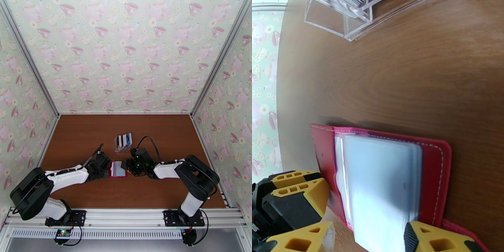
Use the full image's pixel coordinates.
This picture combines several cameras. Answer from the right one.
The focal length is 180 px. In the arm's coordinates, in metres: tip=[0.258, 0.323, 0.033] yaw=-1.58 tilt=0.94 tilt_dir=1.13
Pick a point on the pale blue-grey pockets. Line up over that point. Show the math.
Pale blue-grey pockets: at (382, 182)
Where the gripper would land: (397, 215)
Error right in the image: about -0.012 m
Error up in the image: about 0.020 m
Image right, in the arm's axes = (cos(yaw), sin(yaw)) = (cos(-1.58), sin(-1.58)) = (-0.009, -1.000)
Image up, in the arm's axes = (-sin(yaw), cos(yaw)) = (1.000, -0.009)
Move = error right * image right + error up * image up = -0.012 * (-0.009, -1.000) + 0.020 * (1.000, -0.009) = (0.020, 0.012) m
New position = tip + move = (0.258, 0.323) + (0.020, 0.012) = (0.278, 0.335) m
Length of the move = sqrt(0.020^2 + 0.012^2) = 0.023 m
Lined up before moving (within 0.02 m)? 0.023 >= 0.02, so no
